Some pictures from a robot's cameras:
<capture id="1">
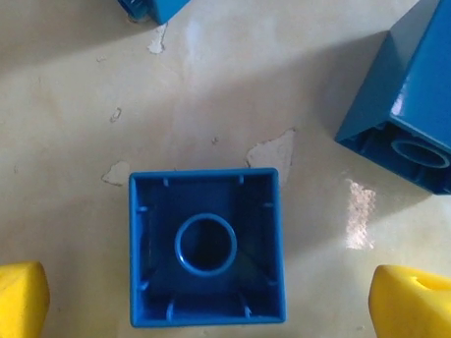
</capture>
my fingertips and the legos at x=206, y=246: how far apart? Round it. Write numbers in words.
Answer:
One centimetre.
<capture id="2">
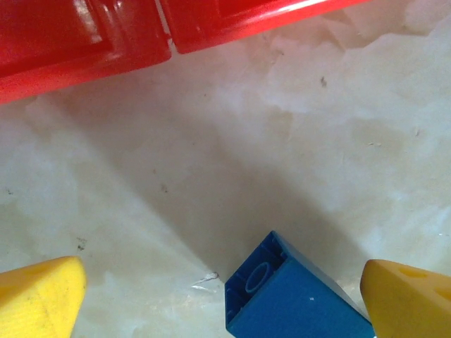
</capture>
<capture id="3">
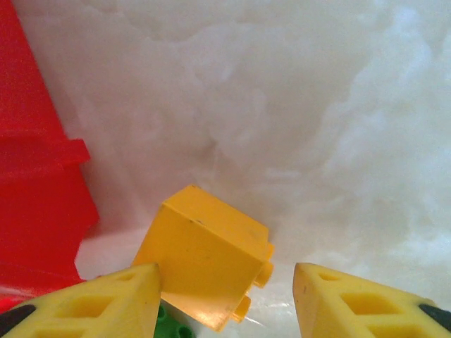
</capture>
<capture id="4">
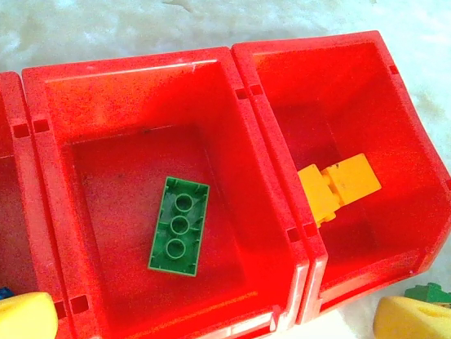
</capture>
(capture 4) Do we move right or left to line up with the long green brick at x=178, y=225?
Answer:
Left.
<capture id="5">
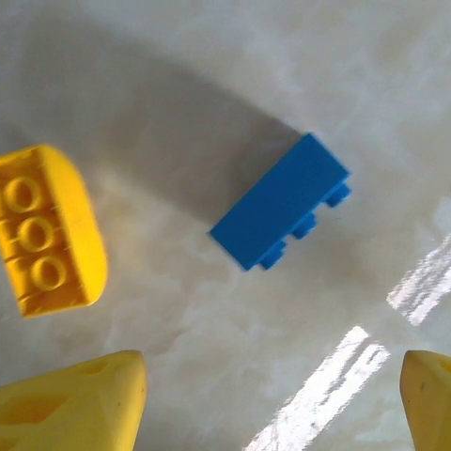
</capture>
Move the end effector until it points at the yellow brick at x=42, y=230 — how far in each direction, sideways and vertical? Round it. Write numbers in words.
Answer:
Nine centimetres to the left / one centimetre up.
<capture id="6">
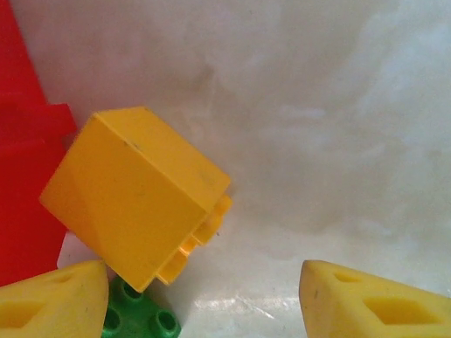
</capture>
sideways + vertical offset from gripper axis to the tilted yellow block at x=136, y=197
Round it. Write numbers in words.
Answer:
Two centimetres to the left / two centimetres up.
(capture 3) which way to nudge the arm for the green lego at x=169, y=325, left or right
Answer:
Left.
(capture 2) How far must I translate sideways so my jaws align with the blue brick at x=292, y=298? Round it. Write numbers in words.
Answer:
Two centimetres to the right.
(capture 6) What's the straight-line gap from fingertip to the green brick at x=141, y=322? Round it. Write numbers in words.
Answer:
Four centimetres.
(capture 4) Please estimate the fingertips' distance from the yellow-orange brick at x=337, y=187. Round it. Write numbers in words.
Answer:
Eighteen centimetres.
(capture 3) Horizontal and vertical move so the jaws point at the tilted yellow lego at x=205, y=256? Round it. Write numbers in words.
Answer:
One centimetre to the left / one centimetre up.
